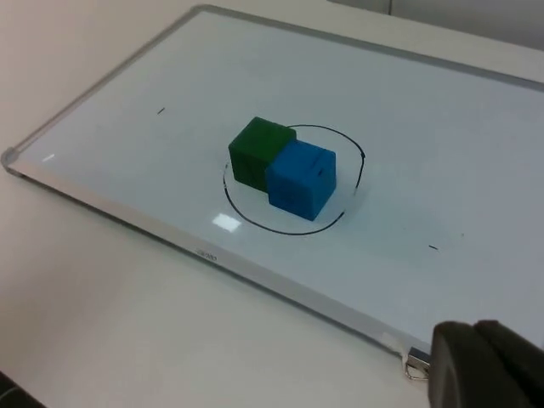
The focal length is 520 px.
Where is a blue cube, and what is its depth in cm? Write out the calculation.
Pixel: (301, 176)
Opposite edges: (287, 211), (314, 146)
Size in pixels = √((314 - 287)² + (211 - 146)²) = 70 px
Physical size ≈ 6.7 cm
Distance = focal length × physical size / size in pixels = 520 × 6.7 / 70 = 49.8 cm
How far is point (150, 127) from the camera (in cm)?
61.4
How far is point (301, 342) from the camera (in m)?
0.420
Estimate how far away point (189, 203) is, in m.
0.527
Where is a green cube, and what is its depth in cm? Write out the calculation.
Pixel: (257, 144)
Opposite edges: (240, 182), (272, 123)
Size in pixels = √((272 - 240)² + (182 - 123)²) = 67 px
Physical size ≈ 6.7 cm
Distance = focal length × physical size / size in pixels = 520 × 6.7 / 67 = 52.0 cm
